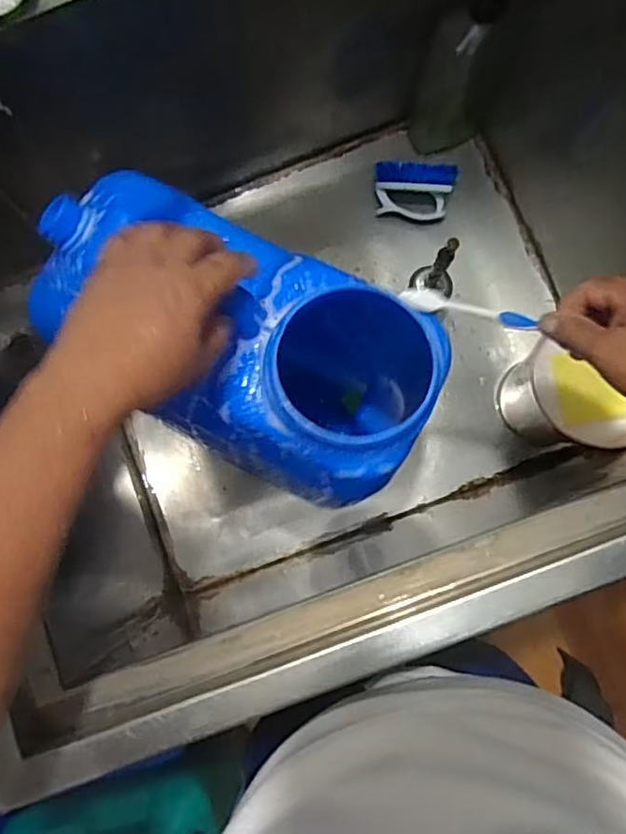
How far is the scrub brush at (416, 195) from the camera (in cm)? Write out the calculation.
Edges: (373, 182), (457, 182)
Physical size across the view ≈ 11.5 cm
Size in pixels = 457 − 373 = 84 px
Focal length ≈ 610 px
Distance = focal length × physical size ÷ size in pixels = 610 × 11.5 ÷ 84 = 83.5 cm
